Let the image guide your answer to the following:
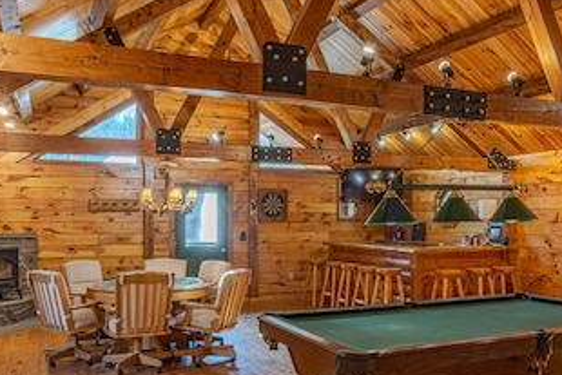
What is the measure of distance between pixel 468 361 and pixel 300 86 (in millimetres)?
1989

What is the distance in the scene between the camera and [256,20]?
12.1ft

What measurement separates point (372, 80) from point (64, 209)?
6883 mm

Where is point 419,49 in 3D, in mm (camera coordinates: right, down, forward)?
(1931, -1892, 7799)

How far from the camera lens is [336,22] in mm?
8111

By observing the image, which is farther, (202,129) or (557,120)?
(202,129)

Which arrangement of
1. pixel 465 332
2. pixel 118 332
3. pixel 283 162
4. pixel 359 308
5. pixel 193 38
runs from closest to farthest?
pixel 465 332
pixel 359 308
pixel 118 332
pixel 283 162
pixel 193 38

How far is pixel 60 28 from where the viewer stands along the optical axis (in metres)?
5.91

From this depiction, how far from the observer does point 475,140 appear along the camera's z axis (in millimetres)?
9075

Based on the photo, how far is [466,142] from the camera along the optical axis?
9.16 metres

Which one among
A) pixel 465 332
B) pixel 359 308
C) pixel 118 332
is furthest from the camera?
pixel 118 332

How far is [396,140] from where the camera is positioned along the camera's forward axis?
35.4ft

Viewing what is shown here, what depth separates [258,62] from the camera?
3675 millimetres

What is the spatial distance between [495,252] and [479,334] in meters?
5.13

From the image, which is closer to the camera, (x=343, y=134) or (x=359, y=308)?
(x=359, y=308)

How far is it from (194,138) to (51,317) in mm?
5048

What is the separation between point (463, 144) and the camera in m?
9.37

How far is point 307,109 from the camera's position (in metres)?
10.8

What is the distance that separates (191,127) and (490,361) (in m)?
7.89

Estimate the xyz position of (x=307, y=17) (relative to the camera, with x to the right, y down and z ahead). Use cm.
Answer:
(18, -111, 375)

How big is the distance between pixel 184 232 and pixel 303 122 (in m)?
3.05

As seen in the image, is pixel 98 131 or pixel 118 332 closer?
pixel 118 332

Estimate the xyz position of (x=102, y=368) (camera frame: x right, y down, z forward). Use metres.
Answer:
(-1.81, 1.85, 5.68)
